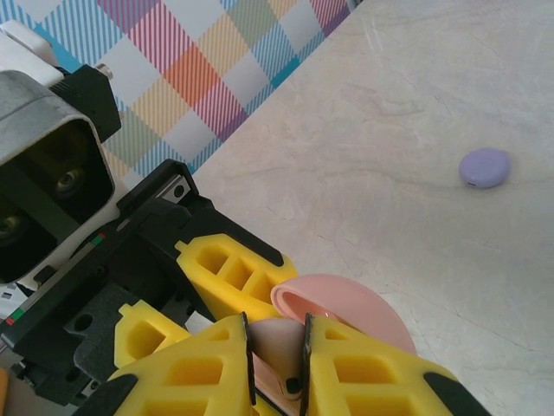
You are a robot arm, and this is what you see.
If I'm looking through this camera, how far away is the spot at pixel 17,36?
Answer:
It's about 3.9 inches away.
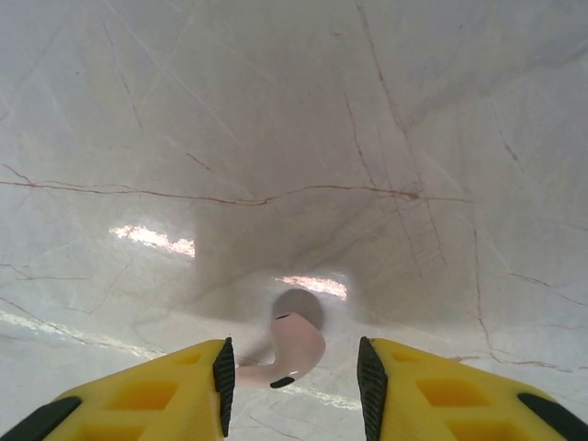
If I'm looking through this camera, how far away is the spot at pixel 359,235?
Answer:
It's about 3.6 inches away.
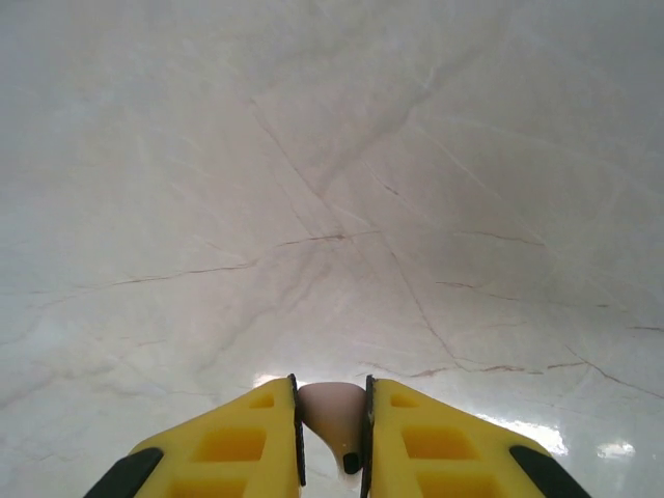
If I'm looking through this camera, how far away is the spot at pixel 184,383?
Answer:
It's about 6.8 inches away.
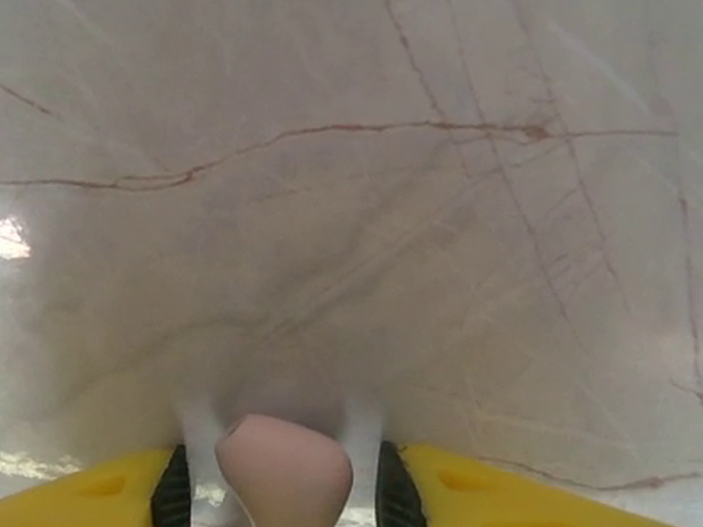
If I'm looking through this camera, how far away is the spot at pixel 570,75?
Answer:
It's about 2.8 inches away.
